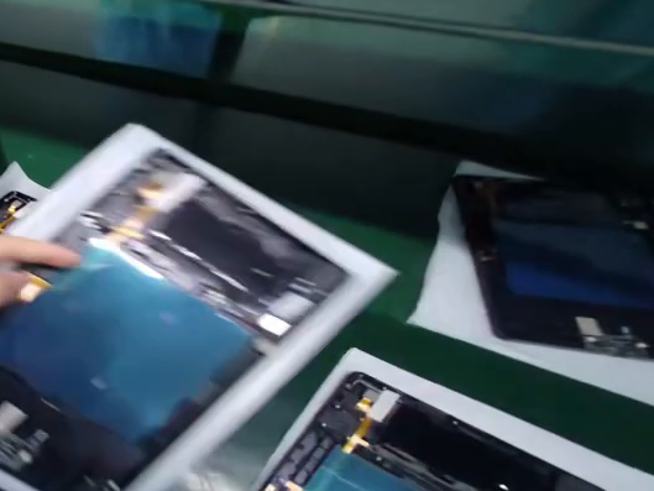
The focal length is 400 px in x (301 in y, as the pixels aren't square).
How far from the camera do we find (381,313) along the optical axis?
420 millimetres

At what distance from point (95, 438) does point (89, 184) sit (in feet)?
0.61

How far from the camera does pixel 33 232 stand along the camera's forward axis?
0.575 ft

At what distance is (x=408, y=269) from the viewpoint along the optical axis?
48.0 centimetres

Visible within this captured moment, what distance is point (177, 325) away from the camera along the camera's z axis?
22.0 centimetres

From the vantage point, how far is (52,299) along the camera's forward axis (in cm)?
18.1

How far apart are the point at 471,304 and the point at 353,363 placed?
13.6cm

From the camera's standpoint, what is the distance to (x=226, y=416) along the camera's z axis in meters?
0.23

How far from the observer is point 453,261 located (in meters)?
0.49

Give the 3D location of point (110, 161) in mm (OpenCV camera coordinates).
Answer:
(-100, -65, 206)

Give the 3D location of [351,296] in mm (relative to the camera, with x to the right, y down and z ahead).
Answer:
(15, 40, 286)

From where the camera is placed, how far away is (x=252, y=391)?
0.793 ft

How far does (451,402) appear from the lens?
0.37 m

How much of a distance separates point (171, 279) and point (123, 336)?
5.1 centimetres

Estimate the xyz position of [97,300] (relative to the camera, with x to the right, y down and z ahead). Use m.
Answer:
(-0.105, 0.035, 0.196)
